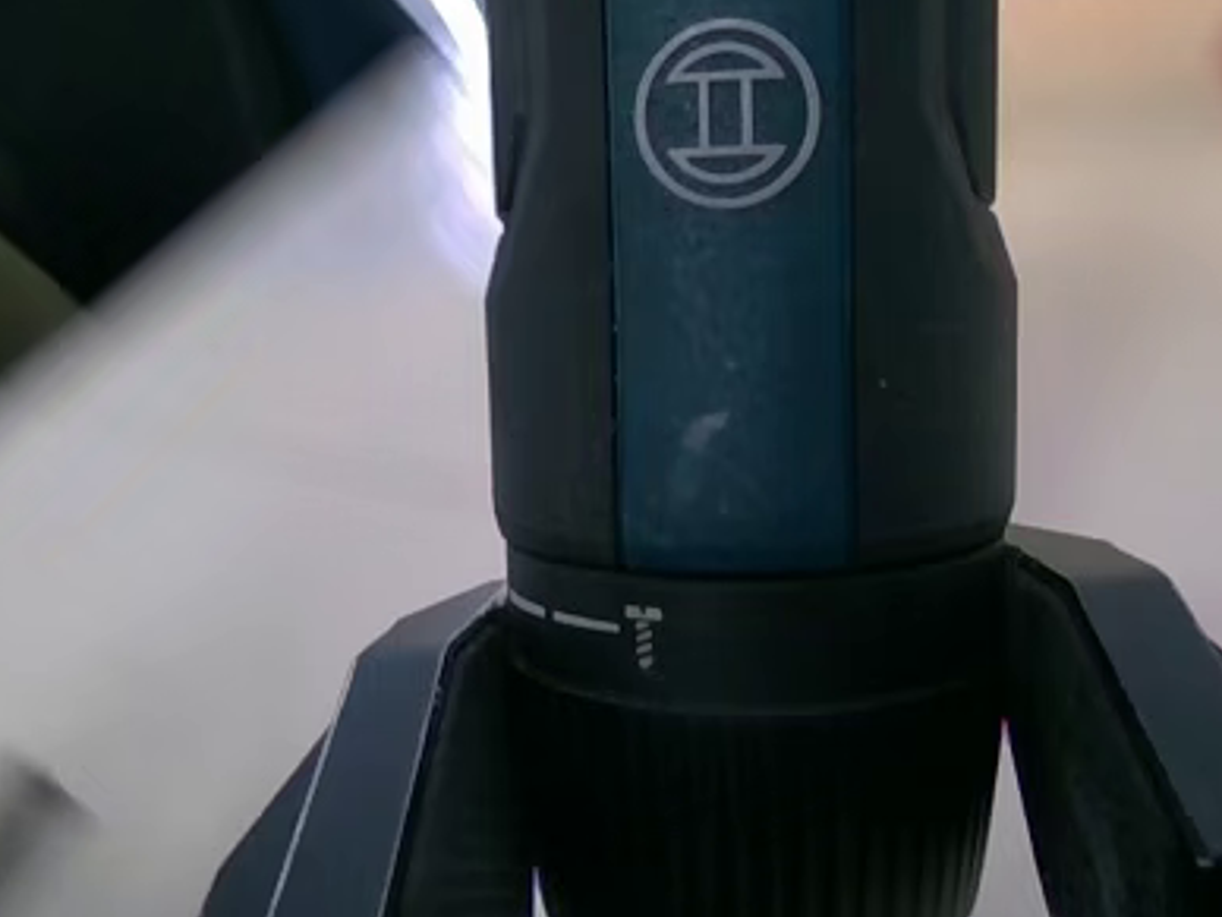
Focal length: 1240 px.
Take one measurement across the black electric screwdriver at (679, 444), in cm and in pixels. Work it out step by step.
Actual span ≈ 3.5 cm
Edge pixels: (497, 447), (1013, 441)
Span in pixels = √((1013 − 497)² + (447 − 441)²) = 516 px
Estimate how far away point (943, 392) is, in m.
0.079
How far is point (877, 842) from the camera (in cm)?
8.5
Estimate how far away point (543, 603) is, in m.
0.083
